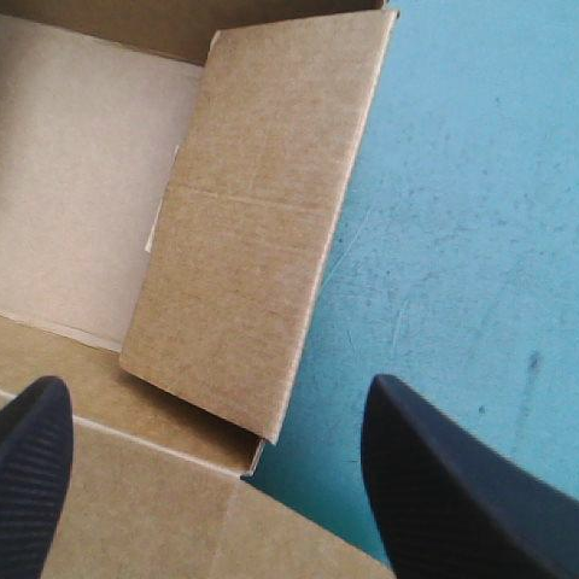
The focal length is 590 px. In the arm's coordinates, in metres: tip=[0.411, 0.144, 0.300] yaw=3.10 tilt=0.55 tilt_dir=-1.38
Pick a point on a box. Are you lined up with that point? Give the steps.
Box: pixel (34, 278)
Going straight down, the gripper lands at: (246, 393)
Error right in the picture ≈ -0.136 m
Error up in the picture ≈ 0.059 m
Picture right, in the arm's axes = (cos(yaw), sin(yaw)) = (cos(3.10), sin(3.10)) = (-0.999, 0.042)
Picture up, in the arm's axes = (-sin(yaw), cos(yaw)) = (-0.042, -0.999)
Move = error right * picture right + error up * picture up = -0.136 * (-0.999, 0.042) + 0.059 * (-0.042, -0.999) = (0.133, -0.065) m
Goal = tip + move = (0.411, 0.144) + (0.133, -0.065) = (0.544, 0.079) m
Length of the move = sqrt(0.133^2 + (-0.065)^2) = 0.148 m
Lined up (within 0.02 m)? 0.148 >= 0.02, so no
